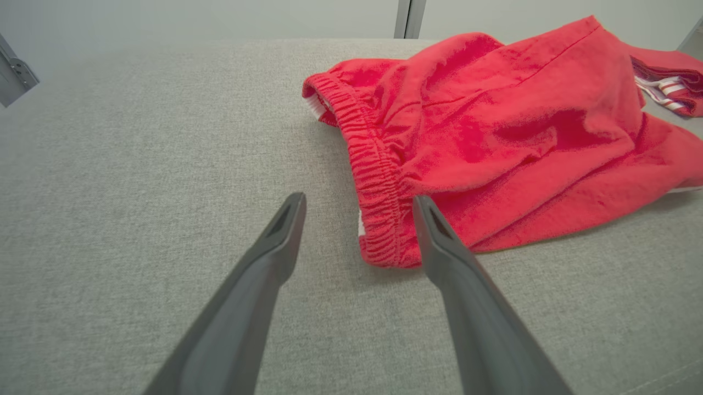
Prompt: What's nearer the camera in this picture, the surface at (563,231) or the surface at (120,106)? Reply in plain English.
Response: The surface at (563,231), it seems.

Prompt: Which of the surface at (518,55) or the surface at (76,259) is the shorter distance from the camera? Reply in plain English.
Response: The surface at (76,259) is nearer the lens.

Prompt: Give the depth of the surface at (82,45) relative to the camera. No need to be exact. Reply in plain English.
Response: Roughly 616 millimeters.

